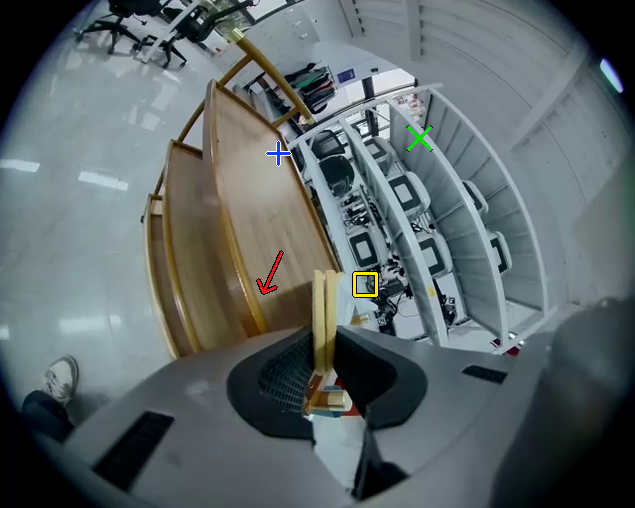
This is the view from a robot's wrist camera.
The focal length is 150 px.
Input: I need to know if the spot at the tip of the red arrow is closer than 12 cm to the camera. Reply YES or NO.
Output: NO.
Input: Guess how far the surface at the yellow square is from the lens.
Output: 115.0 cm.
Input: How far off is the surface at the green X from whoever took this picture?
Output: 77.2 cm.
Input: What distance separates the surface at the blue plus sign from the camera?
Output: 38.0 cm.
